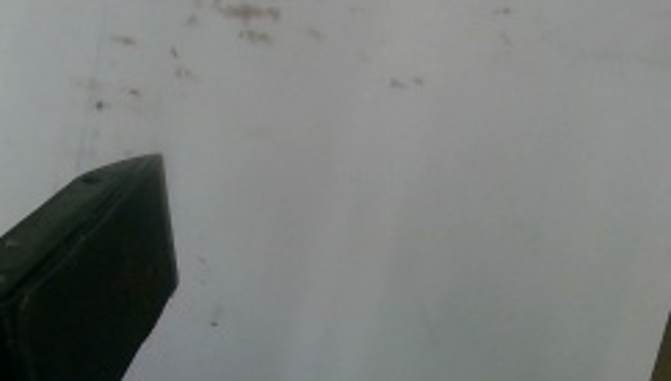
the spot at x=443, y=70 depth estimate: 278 millimeters
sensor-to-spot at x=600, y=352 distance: 303 millimeters
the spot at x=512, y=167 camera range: 286 millimeters
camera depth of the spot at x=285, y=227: 290 millimeters
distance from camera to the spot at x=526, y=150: 285 millimeters
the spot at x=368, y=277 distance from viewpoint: 294 millimeters
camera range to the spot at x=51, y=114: 280 millimeters
